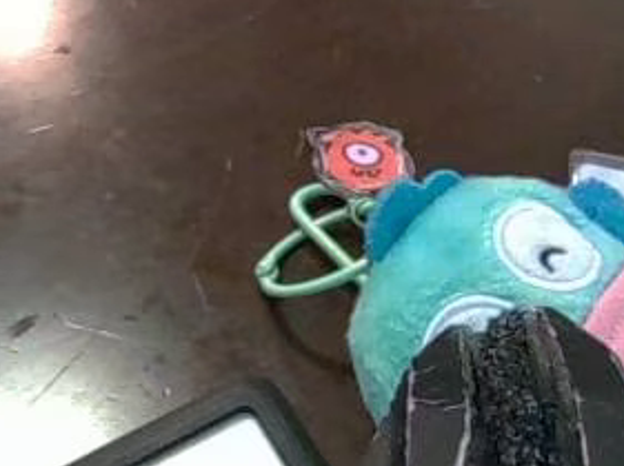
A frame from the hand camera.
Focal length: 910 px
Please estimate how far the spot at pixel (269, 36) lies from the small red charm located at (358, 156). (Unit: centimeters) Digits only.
5.8
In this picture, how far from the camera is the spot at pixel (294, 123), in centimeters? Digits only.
25.7
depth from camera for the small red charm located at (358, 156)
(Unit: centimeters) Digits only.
24.7
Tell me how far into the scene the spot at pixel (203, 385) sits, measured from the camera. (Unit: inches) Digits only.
8.0
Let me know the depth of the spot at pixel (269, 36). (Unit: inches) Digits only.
11.1
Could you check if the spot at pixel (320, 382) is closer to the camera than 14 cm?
no
